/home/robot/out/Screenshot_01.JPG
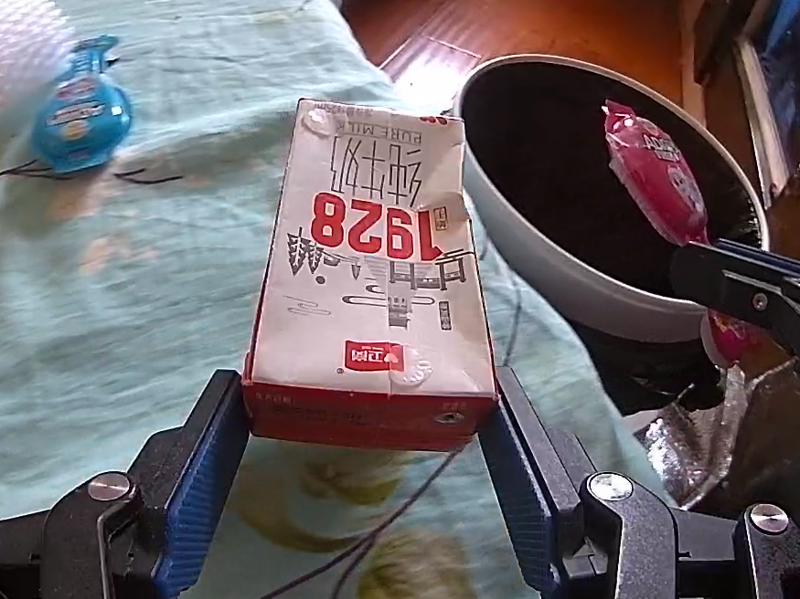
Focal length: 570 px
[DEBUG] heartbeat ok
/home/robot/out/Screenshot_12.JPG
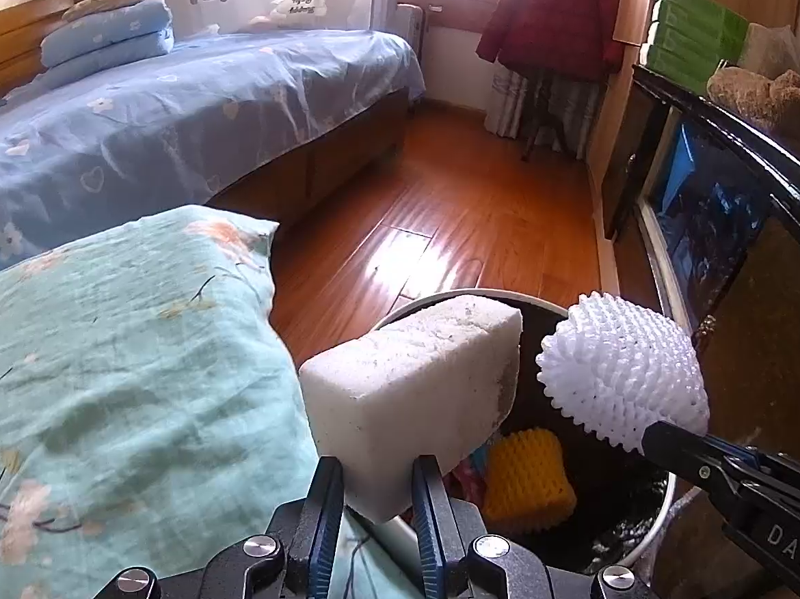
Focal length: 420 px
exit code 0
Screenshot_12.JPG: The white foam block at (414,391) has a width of 4.8 centimetres.
